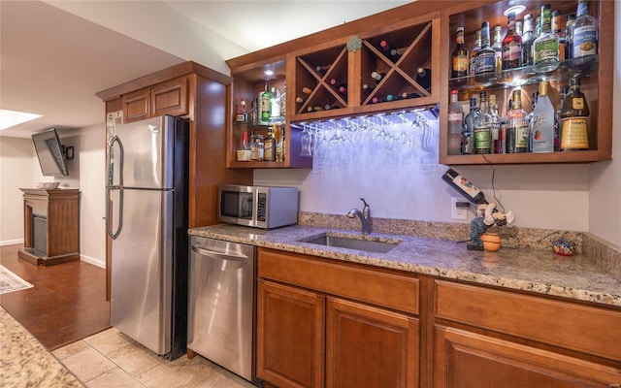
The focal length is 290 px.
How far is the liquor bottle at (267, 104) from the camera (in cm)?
227.9
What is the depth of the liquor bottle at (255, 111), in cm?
236.7
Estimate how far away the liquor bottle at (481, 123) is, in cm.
153.3
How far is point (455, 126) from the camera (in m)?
1.55
